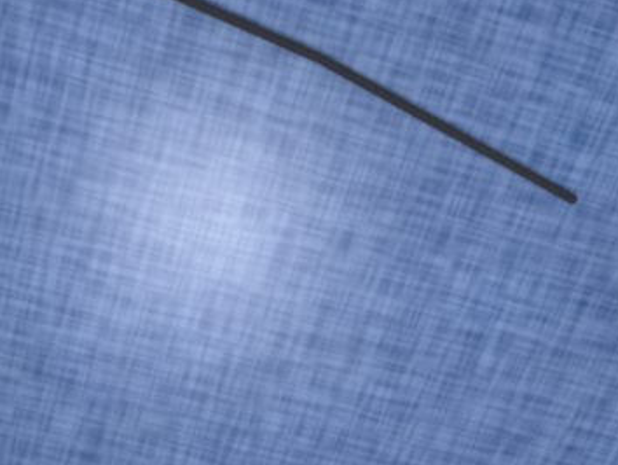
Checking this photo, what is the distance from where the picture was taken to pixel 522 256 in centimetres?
35.1

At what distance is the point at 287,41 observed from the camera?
0.311 metres

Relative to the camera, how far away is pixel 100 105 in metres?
0.315

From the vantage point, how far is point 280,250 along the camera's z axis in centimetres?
34.1

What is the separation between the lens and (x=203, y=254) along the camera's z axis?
33.8 cm

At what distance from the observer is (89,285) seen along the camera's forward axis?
0.338 metres

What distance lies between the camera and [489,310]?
0.358m
